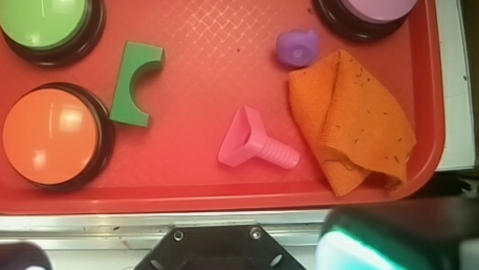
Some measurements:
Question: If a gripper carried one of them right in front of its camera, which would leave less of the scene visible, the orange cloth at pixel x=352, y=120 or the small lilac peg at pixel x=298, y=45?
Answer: The orange cloth.

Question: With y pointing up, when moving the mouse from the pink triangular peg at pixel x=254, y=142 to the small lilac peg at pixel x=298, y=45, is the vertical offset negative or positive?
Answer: Positive.

